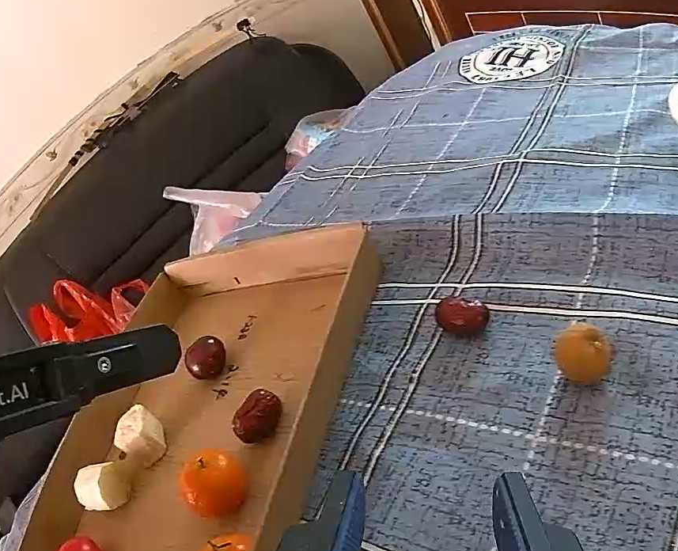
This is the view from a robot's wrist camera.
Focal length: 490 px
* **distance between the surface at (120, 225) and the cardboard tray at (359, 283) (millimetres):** 977
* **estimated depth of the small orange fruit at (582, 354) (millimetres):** 182
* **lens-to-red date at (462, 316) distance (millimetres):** 239
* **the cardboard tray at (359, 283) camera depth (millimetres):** 284
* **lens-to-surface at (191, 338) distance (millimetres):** 370
